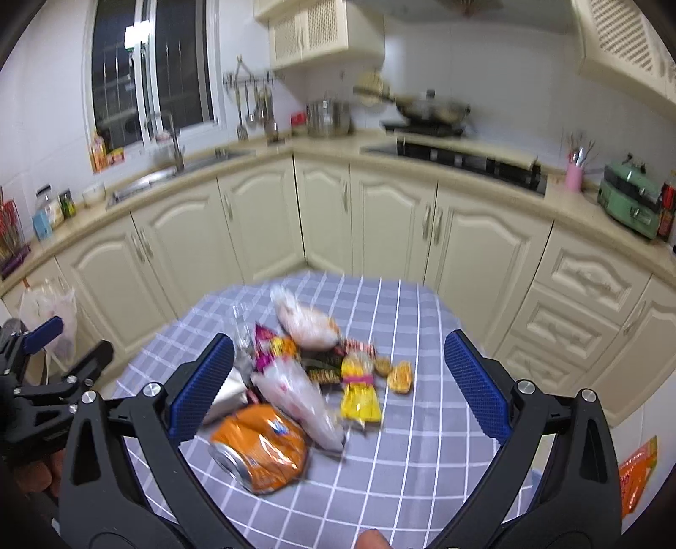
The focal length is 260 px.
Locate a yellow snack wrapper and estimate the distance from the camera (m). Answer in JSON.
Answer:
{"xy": [359, 393], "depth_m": 0.251}

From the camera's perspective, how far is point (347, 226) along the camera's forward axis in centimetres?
123.8

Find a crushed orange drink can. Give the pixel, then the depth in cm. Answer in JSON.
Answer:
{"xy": [262, 450], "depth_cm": 19.3}

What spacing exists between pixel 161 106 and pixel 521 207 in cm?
197.3

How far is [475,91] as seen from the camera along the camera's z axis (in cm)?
95.6

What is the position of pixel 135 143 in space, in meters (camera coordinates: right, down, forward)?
(-1.306, -0.755, 1.150)

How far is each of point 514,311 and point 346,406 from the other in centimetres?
81.3

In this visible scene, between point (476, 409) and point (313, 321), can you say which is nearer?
point (476, 409)

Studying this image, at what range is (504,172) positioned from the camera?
80.0cm

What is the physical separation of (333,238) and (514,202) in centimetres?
91.7

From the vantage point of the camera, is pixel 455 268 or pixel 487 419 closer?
pixel 487 419

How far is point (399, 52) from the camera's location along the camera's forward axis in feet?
3.647

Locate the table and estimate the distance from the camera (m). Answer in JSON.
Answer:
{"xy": [406, 456], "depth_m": 0.209}

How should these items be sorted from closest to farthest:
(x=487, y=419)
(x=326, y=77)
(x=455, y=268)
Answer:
(x=487, y=419), (x=455, y=268), (x=326, y=77)

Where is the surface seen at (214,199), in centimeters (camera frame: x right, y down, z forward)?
(-58.1, -28.6, 109.2)

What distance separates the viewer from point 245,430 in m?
0.210

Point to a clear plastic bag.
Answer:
[296, 397]

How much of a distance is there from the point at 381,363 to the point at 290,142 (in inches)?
59.16

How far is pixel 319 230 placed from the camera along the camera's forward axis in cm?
142.0

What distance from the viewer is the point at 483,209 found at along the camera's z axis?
2.373ft

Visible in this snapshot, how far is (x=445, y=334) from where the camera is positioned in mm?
341
